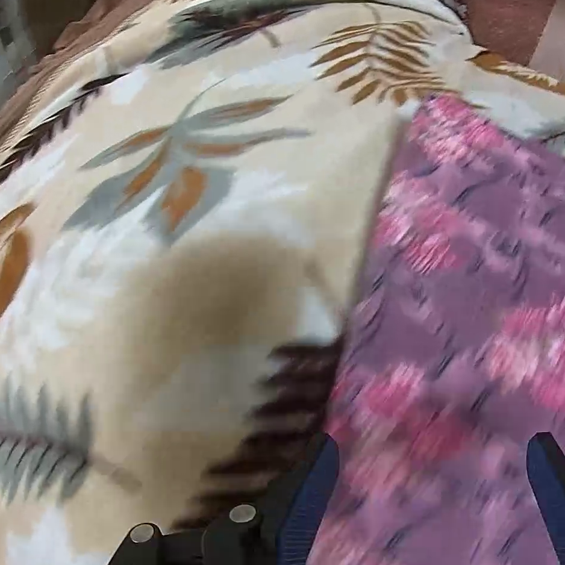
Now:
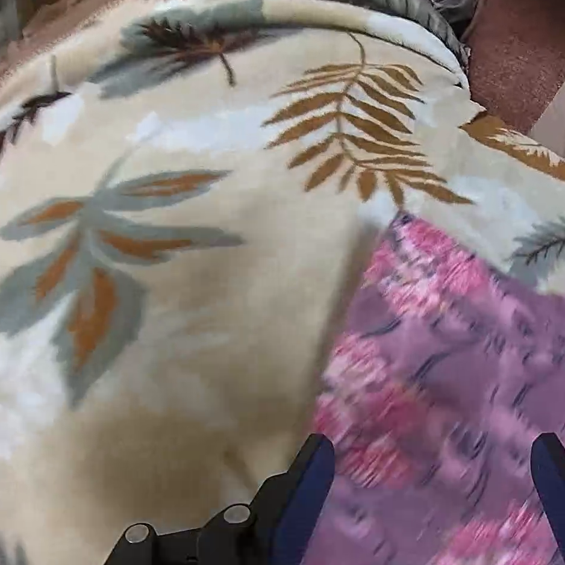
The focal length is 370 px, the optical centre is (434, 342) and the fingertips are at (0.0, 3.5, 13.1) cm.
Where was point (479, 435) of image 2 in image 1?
[515, 241]
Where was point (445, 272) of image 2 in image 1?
[468, 131]
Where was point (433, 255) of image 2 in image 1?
[457, 119]
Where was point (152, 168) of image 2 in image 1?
[223, 102]
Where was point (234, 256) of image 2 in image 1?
[302, 142]
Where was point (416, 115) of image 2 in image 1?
[430, 54]
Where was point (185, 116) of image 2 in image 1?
[242, 68]
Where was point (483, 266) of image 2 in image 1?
[497, 129]
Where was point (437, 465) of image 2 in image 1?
[482, 260]
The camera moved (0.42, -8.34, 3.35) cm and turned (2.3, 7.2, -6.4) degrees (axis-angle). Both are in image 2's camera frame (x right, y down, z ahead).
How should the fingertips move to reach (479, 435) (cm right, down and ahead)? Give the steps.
Same point in image 1: (515, 241)
Lens distortion: small
Without the rotation = (515, 241) rotated by (-2.3, -7.2, 6.4) degrees = (476, 265)
Disparity in y = 265 − 435 = -170 px
Pixels from centre = 265 − 342 = -77 px
Depth = (focal length × move down − pixels from centre × move ahead) ÷ disparity = (370 × (-8.34) − (-77) × 3.35) ÷ (-170) = (-3085.8 − (-257.95)) ÷ (-170) = -2827.85 ÷ (-170) = 16.6 cm
Right of the camera ≈ 2.1 cm
Down from the camera ≈ 4.3 cm
From the fingertips = (right, down, depth) − fingertips = (2.1, 4.3, 16.6) − (0.0, 3.5, 13.1) = (2.1, 0.8, 3.5) cm
Between the fingers? no
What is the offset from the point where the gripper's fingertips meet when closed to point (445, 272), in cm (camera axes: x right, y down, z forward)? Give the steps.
Same point in image 1: (468, 131)
Lens distortion: too large to triangulate
Depth ≈ 16.6 cm
Right of the camera = (x − centre x) × depth ÷ focal length = (445 − 434) × 16.6 ÷ 370 = 0.5 cm
Down from the camera = (y − centre y) × depth ÷ focal length = (272 − 342) × 16.6 ÷ 370 = -3.1 cm
From the fingertips = (right, down, depth) − fingertips = (0.5, -3.1, 16.6) − (0.0, 3.5, 13.1) = (0.5, -6.6, 3.5) cm
Between the fingers? no
